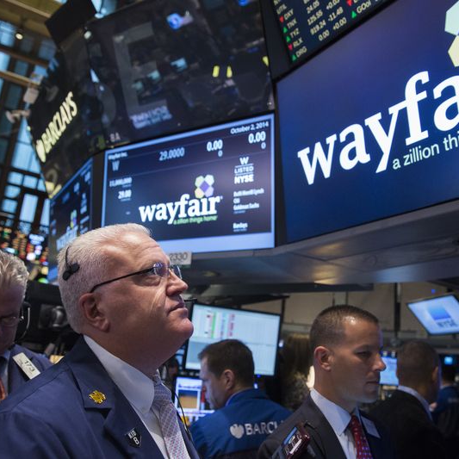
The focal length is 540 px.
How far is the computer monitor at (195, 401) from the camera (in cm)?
345.3
